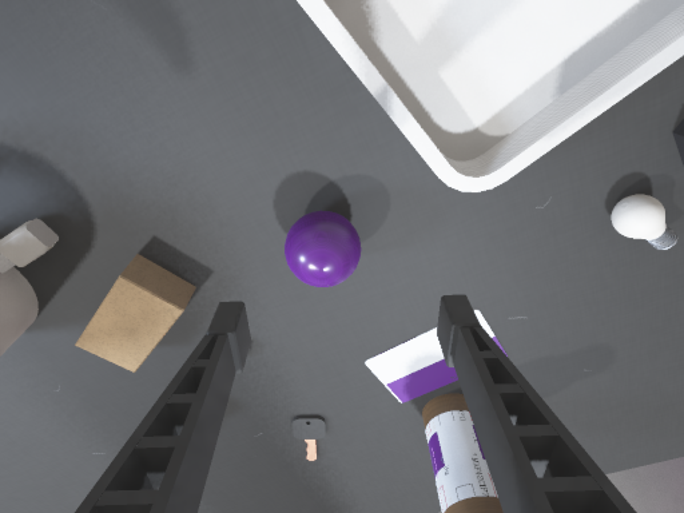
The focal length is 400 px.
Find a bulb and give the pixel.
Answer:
[643, 221]

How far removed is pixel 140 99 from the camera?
18.8 centimetres

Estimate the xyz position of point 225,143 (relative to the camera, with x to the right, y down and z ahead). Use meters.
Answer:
(-0.058, -0.056, 0.199)

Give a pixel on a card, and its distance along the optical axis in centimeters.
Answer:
[417,365], 28.2 centimeters

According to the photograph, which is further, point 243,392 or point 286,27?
point 243,392

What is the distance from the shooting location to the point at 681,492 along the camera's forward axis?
6.558 feet

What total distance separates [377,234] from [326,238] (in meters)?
0.047

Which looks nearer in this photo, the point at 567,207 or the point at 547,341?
the point at 567,207

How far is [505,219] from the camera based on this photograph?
8.78 inches

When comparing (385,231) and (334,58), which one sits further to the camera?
(385,231)

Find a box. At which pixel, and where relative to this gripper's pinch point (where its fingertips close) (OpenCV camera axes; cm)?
(136, 314), offset (-11.7, 1.3, 9.9)

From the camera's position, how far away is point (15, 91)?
0.610 feet

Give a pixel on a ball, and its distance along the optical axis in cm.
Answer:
[322,249], 18.9 cm

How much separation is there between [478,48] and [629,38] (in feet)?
0.213

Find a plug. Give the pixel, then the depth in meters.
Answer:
(26, 245), 0.214 meters

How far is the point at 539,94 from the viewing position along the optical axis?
185 millimetres

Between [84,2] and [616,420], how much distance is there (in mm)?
430

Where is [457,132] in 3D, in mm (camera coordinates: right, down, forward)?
(56, -60, 194)

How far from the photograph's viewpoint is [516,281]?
245mm

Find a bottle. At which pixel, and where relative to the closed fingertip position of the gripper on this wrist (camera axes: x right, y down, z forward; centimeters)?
(458, 457), offset (7.5, 11.0, 13.1)

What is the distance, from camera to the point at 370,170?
0.207 meters

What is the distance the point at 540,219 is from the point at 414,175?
0.077m

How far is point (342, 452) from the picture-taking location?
13.33 inches
